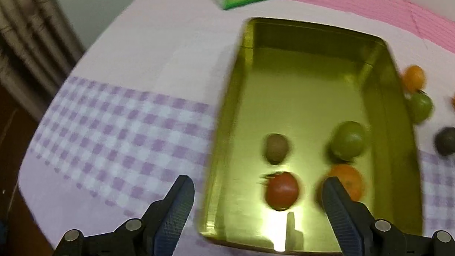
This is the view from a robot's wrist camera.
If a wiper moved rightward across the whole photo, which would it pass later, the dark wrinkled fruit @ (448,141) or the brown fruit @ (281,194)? The dark wrinkled fruit.
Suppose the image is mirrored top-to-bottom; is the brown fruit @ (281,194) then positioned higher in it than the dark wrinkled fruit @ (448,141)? Yes.
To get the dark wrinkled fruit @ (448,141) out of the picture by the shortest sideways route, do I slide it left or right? Right.
